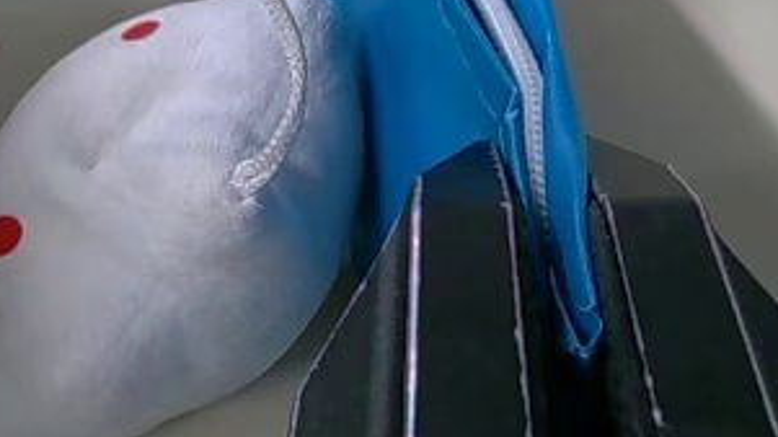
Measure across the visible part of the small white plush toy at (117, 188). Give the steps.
Actual span ≈ 6.0 cm
Endpoints: (57, 62), (216, 396)
Apparent span = sqrt((216 - 57)^2 + (396 - 62)^2) = 370 px
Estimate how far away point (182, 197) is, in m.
0.148
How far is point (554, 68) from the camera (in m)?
0.087
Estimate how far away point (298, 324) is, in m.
0.160
